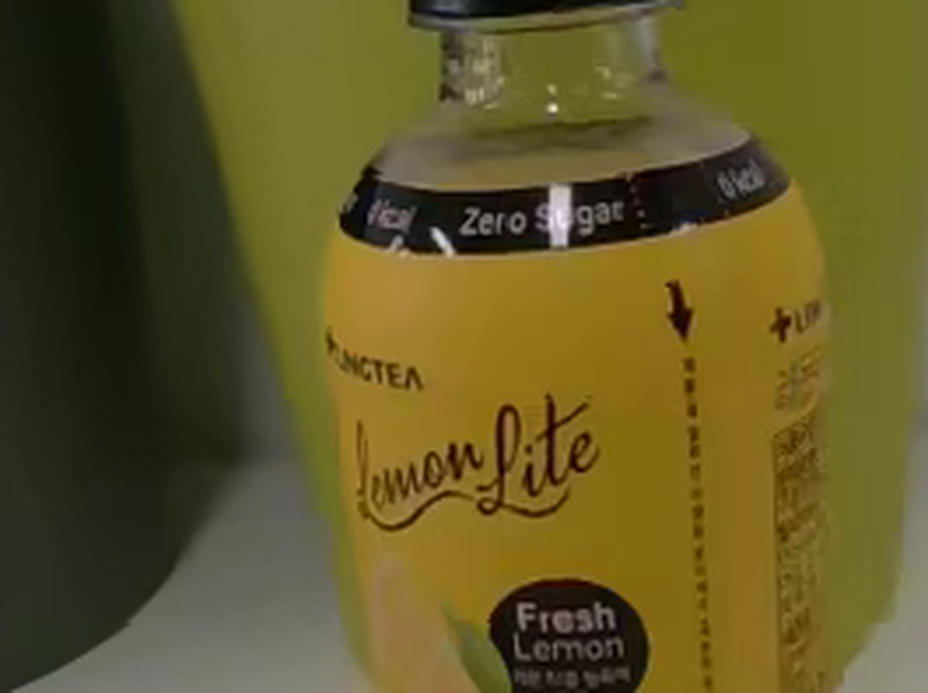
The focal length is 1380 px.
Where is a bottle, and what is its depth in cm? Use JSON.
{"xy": [576, 372], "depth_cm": 14.4}
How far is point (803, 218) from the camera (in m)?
0.161
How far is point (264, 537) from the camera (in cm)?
44.6
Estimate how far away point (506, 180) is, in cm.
14.6
